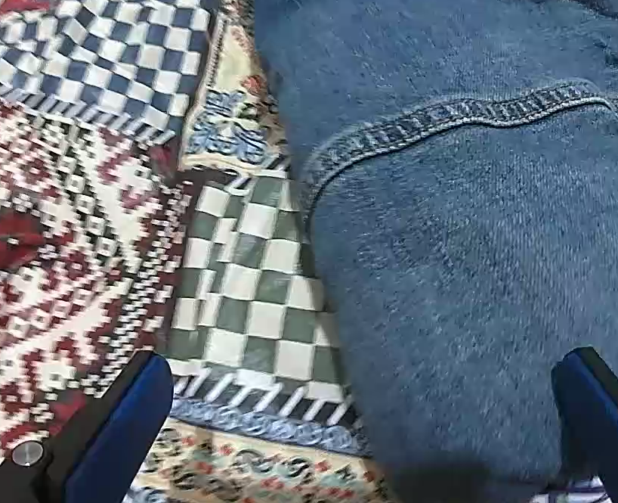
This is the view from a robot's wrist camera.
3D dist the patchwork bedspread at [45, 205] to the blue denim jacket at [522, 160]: 0.24 m.
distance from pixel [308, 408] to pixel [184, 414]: 0.06 m.
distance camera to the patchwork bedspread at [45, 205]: 0.24 m.
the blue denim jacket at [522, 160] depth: 0.14 m.
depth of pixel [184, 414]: 0.19 m.
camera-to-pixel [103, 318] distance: 0.22 m.
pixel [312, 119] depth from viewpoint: 0.18 m.
